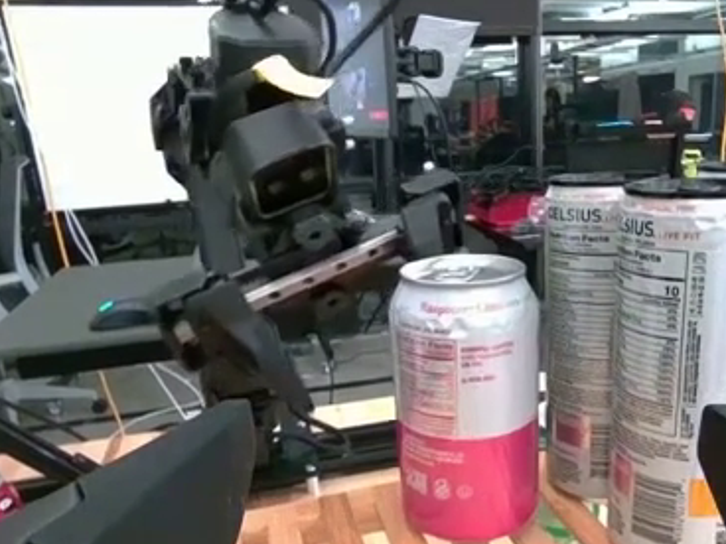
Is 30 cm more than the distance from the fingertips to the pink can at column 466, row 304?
yes

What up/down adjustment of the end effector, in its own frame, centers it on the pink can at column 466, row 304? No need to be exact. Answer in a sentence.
The up/down offset of the pink can at column 466, row 304 from the tool axis, in the end effector's frame, is 3 cm down.

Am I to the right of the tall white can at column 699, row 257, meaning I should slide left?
no

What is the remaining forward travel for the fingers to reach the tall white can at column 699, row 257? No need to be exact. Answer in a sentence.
The fingertips would come level with the tall white can at column 699, row 257 after a forward move of 12 cm.

